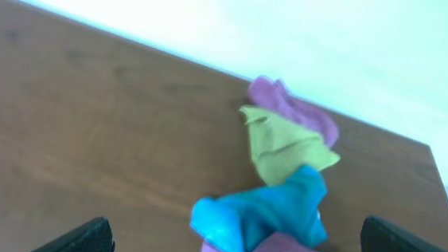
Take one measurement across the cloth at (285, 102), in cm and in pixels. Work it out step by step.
Physical span ≈ 21.0 cm
Endpoints: (252, 83), (338, 133)
Apparent span = √((338 − 252)² + (133 − 83)²) = 99 px
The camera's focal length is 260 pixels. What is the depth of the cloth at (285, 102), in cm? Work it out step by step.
Distance from the camera = focal length × physical span / apparent span = 260 × 21.0 / 99 = 55.2 cm
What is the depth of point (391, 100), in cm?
59.9
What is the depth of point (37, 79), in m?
0.451
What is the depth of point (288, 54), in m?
0.555
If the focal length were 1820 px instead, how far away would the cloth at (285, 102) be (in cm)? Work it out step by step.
Distance from the camera = focal length × physical span / apparent span = 1820 × 21.0 / 99 = 386.1 cm
